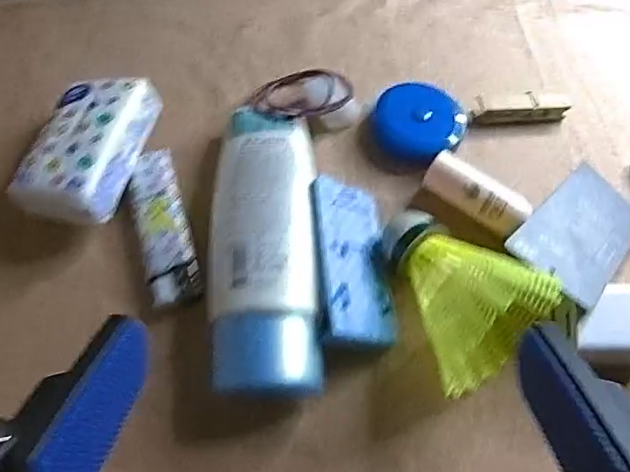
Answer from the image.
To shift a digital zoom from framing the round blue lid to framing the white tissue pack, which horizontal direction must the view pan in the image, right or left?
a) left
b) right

a) left

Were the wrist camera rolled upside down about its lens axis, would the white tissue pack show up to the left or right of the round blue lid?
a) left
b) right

b) right

